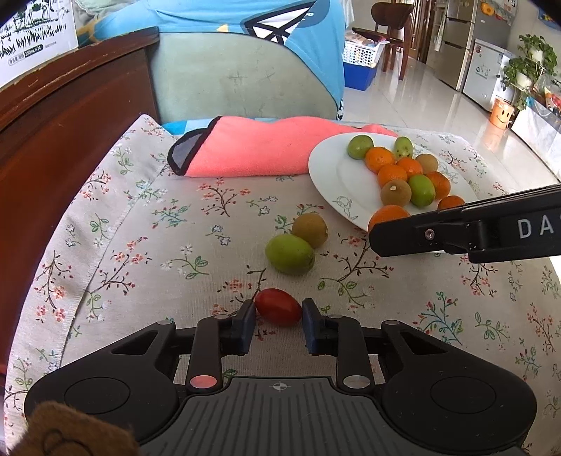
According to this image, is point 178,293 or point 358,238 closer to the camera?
point 178,293

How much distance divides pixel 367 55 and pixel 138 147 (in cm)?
165.2

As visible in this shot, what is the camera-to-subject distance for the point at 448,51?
2005mm

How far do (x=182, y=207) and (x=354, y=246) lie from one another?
166 millimetres

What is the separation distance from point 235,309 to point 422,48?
197.48 inches

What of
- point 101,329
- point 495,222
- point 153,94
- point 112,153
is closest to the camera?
point 495,222

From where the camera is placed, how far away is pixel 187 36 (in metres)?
0.297

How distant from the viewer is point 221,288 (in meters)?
0.185

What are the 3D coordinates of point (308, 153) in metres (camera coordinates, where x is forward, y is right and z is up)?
(0.281, 0.031, 0.100)

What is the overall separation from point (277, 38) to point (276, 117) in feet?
0.467

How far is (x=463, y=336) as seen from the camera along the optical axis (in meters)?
0.157

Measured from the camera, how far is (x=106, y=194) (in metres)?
0.230

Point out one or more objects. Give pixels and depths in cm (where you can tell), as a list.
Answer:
- folded pink towel (252,147): 27.1 cm
- white plate (337,165): 27.7 cm
- dark wooden cabinet (53,140)
- brown kiwi (310,230): 19.6 cm
- green fruit (289,254): 18.3 cm
- small red oval fruit (279,307): 14.5 cm

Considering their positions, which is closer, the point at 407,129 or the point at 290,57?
the point at 290,57

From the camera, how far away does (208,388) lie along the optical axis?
0.188ft

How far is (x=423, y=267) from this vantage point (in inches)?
7.77

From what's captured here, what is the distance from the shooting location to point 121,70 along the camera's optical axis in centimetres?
24.5

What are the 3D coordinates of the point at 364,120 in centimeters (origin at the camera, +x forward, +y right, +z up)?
(117.3, 41.9, 61.7)
